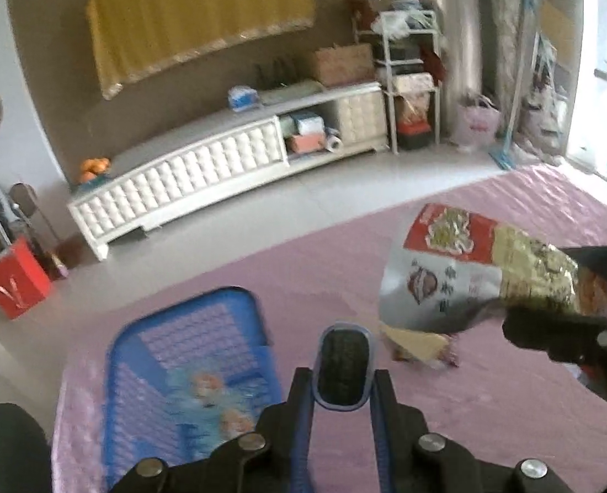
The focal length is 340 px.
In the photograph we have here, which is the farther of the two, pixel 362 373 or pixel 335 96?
pixel 335 96

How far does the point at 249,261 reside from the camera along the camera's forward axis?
1.868 ft

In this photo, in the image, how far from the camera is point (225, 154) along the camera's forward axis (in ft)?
5.077

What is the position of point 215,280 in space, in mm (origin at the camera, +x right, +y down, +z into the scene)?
(-147, 55, 548)

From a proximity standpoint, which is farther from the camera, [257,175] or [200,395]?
[257,175]

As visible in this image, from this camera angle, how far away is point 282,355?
40.8 cm

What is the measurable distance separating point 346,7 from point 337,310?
6.056ft

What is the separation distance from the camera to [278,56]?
5.360ft

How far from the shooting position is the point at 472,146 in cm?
166.5

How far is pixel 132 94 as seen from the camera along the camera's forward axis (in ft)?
4.939

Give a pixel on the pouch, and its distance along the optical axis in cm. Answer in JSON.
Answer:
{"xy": [473, 271], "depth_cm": 11.3}

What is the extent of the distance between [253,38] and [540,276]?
1.831 meters

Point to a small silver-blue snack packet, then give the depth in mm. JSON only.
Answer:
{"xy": [342, 368], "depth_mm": 102}

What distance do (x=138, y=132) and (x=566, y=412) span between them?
6.575ft

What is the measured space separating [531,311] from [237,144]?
5.160 feet

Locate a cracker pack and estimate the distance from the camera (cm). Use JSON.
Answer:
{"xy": [418, 347], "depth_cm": 35.6}

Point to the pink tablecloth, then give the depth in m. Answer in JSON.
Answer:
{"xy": [528, 443], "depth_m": 0.244}

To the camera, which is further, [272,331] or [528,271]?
[272,331]

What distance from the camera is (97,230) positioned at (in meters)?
1.495

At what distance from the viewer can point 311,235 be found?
0.590 metres

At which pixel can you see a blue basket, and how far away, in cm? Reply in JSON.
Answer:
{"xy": [202, 360], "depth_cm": 35.6}

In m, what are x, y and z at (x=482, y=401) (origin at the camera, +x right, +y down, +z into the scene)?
(0.191, 0.164, 0.299)
